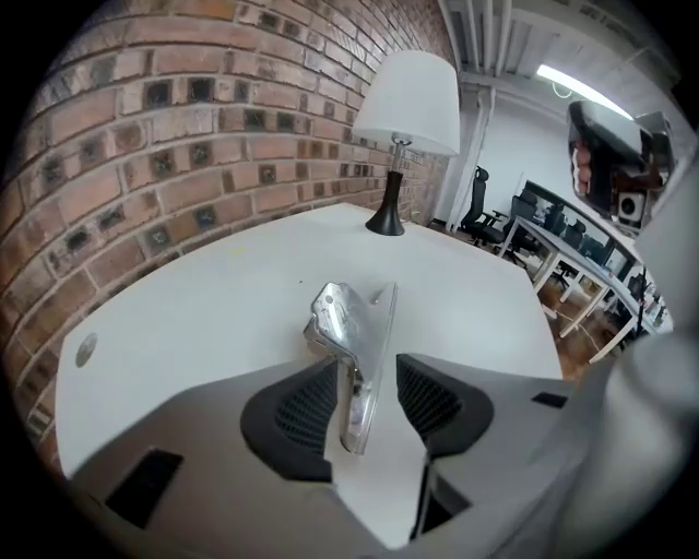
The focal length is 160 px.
**Farther one, point (351, 178) or point (493, 166)?
A: point (351, 178) B: point (493, 166)**
B

**what is distance of point (430, 235) to the camera
A: 79.4 centimeters B: 39.8 centimeters**
B

**How far is point (383, 251) from where the picture was taken?
A: 17.1 centimeters B: 93.2 centimeters C: 30.1 centimeters D: 53.0 centimeters**
C

**I'd like the distance from the camera to point (310, 250).
A: 54.1 centimeters B: 27.4 centimeters**
B

**Which has the larger distance to the camera, point (454, 180) or point (297, 222)?
A: point (454, 180) B: point (297, 222)**
A

**How far does point (493, 166) sit from point (454, 180)?
A: 64.3 centimeters B: 38.9 centimeters**
A

